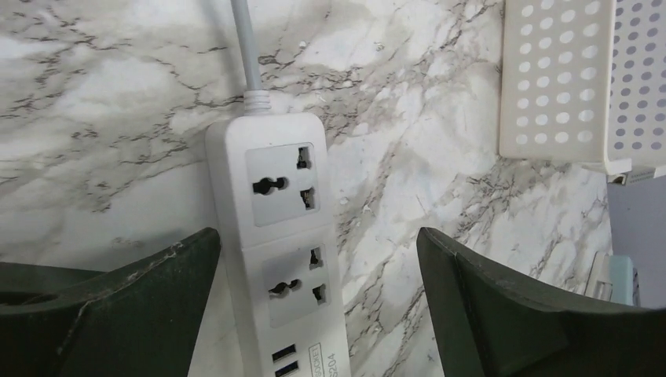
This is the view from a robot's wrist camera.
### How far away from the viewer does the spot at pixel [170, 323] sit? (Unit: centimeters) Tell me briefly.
About 10.2 centimetres from the camera.

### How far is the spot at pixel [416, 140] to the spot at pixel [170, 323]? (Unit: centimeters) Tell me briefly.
Approximately 19.8 centimetres.

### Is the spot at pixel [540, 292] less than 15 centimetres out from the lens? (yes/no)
Yes

